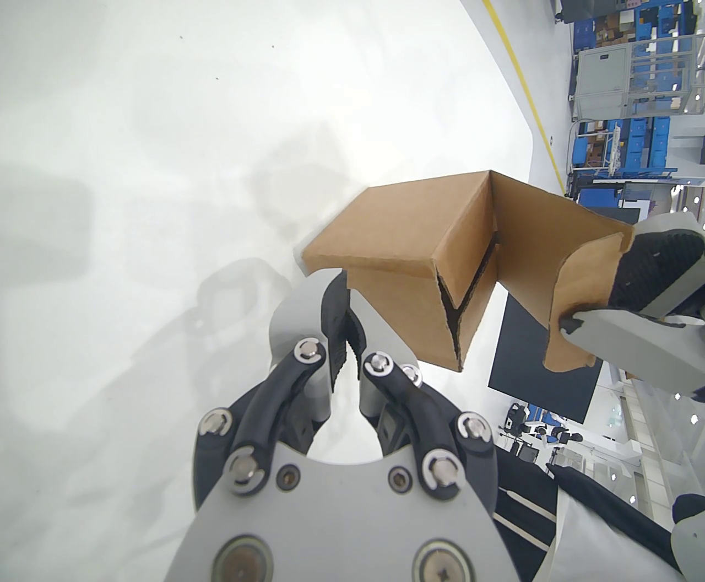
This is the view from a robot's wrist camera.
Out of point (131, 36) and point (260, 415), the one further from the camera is point (131, 36).
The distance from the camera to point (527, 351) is 978 millimetres.
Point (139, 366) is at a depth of 112 millimetres.
